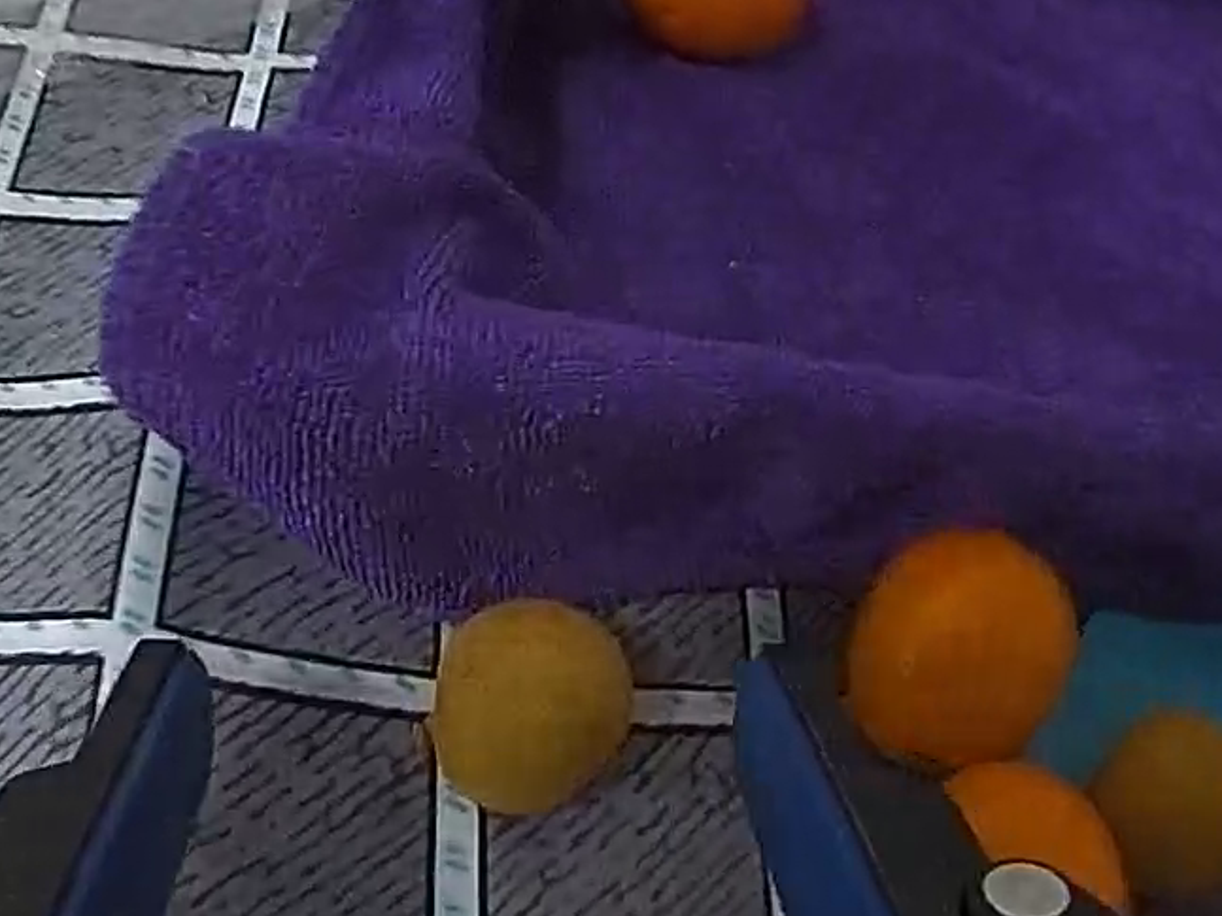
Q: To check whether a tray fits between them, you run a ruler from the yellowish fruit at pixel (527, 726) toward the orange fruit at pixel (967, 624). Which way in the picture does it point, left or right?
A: Right
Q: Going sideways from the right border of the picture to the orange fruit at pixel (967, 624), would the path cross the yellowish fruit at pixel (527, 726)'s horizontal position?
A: No
